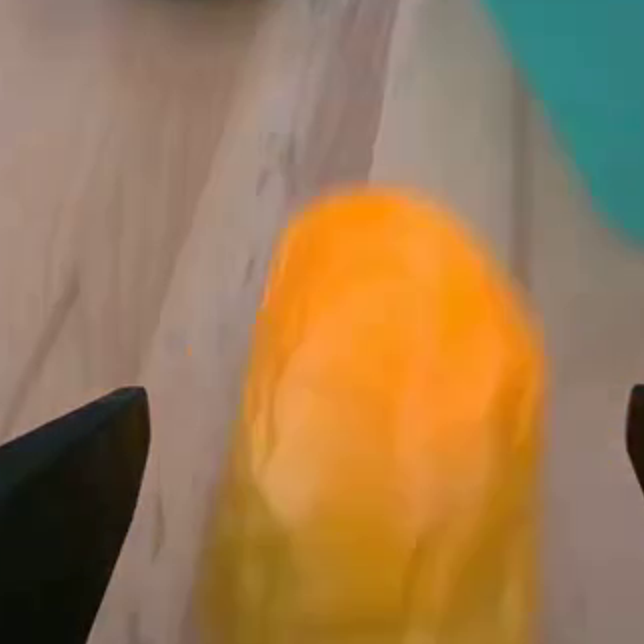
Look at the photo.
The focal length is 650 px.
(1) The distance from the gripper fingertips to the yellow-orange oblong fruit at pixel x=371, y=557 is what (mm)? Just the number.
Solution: 24
